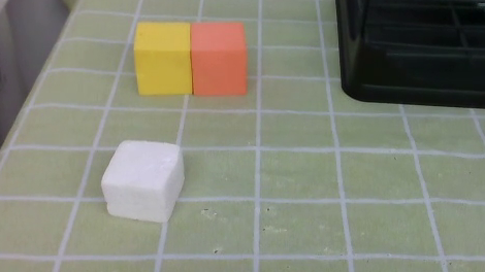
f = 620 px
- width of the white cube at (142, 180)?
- About 0.043 meters.
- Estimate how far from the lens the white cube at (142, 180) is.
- About 0.331 meters.
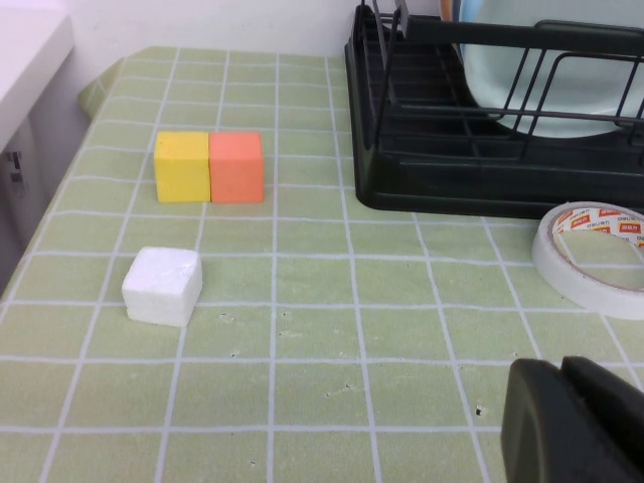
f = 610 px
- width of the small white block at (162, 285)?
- About 0.043 meters.
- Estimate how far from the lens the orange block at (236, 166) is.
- About 0.420 meters.
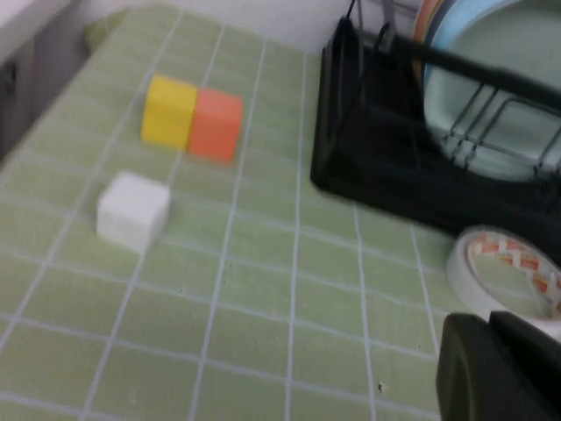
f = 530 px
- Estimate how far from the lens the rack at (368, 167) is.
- About 0.435 meters.
